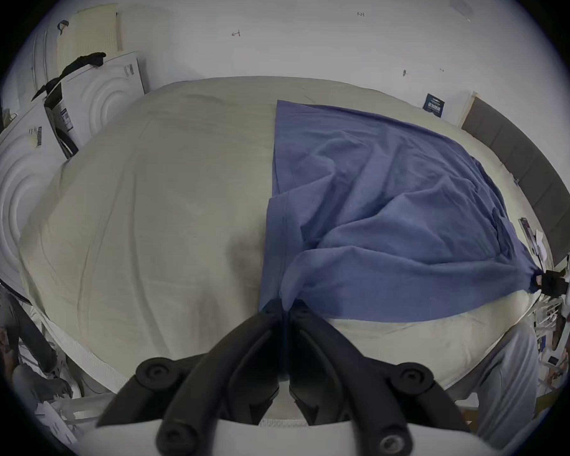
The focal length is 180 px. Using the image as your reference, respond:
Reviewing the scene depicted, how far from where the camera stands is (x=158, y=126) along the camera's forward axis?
0.30 m

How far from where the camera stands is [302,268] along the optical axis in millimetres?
127

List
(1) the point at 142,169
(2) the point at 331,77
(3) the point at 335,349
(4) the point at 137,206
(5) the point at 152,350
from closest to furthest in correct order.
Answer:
1. (3) the point at 335,349
2. (5) the point at 152,350
3. (4) the point at 137,206
4. (1) the point at 142,169
5. (2) the point at 331,77

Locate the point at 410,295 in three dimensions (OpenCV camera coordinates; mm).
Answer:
(115, 62, 131)

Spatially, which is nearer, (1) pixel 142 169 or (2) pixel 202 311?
(2) pixel 202 311

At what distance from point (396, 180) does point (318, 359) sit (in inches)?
9.23

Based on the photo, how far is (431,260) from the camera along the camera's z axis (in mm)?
147

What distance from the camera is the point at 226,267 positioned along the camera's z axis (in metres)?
0.14

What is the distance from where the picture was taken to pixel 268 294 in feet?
0.41

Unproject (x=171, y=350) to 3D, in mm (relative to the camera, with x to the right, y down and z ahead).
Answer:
(-90, 96, 101)

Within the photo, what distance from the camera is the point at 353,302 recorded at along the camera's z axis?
0.420 ft

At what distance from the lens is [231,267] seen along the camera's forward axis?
0.14 metres

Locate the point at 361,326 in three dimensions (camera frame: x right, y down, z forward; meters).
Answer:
(0.061, 0.079, 0.122)

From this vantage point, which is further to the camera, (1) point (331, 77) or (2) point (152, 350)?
(1) point (331, 77)

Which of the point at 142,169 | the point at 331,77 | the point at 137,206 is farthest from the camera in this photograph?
the point at 331,77

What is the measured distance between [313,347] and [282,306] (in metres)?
0.04

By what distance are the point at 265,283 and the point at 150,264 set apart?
4.50 inches

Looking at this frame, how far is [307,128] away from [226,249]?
239 mm

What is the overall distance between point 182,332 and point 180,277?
48 millimetres

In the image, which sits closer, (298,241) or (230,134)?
(298,241)

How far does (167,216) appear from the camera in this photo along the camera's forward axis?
17.0 cm

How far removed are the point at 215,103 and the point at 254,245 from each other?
1.406 ft

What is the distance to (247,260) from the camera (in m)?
0.15
